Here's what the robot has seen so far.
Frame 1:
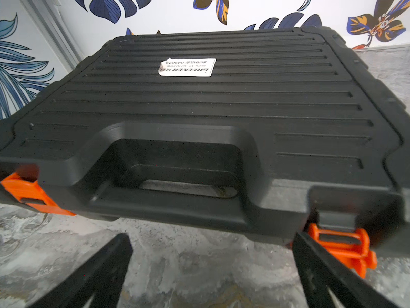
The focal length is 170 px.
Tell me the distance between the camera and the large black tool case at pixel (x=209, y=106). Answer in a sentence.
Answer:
The camera depth at the large black tool case at pixel (x=209, y=106) is 14.4 centimetres.
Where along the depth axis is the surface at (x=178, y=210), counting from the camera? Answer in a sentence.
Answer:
The distance from the camera to the surface at (x=178, y=210) is 12.3 centimetres.
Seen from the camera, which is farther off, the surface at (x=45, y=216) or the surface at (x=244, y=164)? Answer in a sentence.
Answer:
Measured from the camera, the farther of the surface at (x=45, y=216) and the surface at (x=244, y=164) is the surface at (x=45, y=216).
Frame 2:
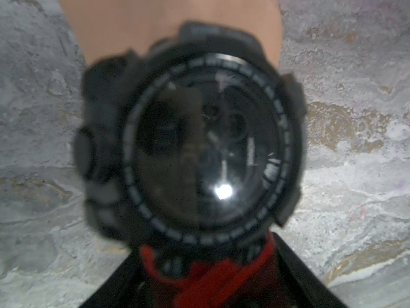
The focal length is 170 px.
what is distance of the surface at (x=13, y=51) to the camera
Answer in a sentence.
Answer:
The camera depth at the surface at (x=13, y=51) is 9.6 centimetres.
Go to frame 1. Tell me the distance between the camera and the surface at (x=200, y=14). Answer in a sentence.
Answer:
By my estimate, the surface at (x=200, y=14) is 36.0 centimetres from the camera.
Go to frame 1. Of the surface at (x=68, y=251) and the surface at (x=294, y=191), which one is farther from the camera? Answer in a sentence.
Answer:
Of the surface at (x=294, y=191) and the surface at (x=68, y=251), the camera is farther from the surface at (x=68, y=251).
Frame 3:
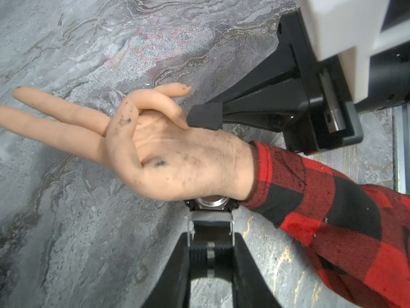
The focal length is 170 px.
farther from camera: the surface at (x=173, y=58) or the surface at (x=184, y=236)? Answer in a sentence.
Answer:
Of the surface at (x=173, y=58) and the surface at (x=184, y=236), the one with the larger depth is the surface at (x=173, y=58).
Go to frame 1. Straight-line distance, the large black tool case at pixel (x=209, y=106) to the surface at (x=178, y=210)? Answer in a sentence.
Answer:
The distance of the large black tool case at pixel (x=209, y=106) from the surface at (x=178, y=210) is about 8.0 centimetres.
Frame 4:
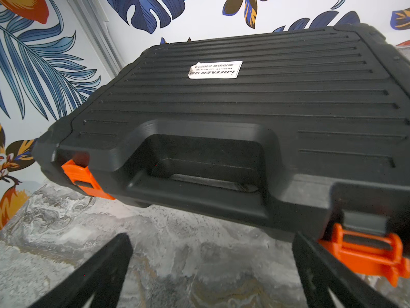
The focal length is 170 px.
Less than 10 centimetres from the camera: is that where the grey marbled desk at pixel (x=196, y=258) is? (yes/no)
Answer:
no
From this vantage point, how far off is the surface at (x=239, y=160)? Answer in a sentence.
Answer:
Relative to the camera, the surface at (x=239, y=160) sits at a depth of 15.0 centimetres.
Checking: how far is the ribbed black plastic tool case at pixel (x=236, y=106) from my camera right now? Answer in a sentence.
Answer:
Looking through the camera, the ribbed black plastic tool case at pixel (x=236, y=106) is about 15.0 centimetres away.
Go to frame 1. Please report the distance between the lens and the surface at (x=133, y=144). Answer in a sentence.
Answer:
Looking through the camera, the surface at (x=133, y=144) is about 14.7 centimetres away.
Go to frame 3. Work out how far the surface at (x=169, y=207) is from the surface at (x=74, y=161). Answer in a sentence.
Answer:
A string stretched from the surface at (x=169, y=207) to the surface at (x=74, y=161) would measure 11.4 centimetres.
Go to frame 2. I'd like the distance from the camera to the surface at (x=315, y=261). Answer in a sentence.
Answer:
The surface at (x=315, y=261) sits 11.3 centimetres from the camera.
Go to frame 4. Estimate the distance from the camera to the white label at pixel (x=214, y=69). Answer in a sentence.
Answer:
In camera coordinates, the white label at pixel (x=214, y=69) has a depth of 20.5 centimetres.
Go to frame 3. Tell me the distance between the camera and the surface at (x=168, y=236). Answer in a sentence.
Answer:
By my estimate, the surface at (x=168, y=236) is 17.8 centimetres from the camera.
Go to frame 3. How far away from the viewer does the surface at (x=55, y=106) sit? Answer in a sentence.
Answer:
The camera sees the surface at (x=55, y=106) at a depth of 11.7 centimetres.
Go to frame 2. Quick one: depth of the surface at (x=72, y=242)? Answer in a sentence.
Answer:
From where the picture was taken, the surface at (x=72, y=242) is about 10.9 centimetres away.
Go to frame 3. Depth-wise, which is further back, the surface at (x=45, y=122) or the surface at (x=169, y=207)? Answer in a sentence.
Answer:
Between the surface at (x=169, y=207) and the surface at (x=45, y=122), the one that lies farther from the camera is the surface at (x=169, y=207).
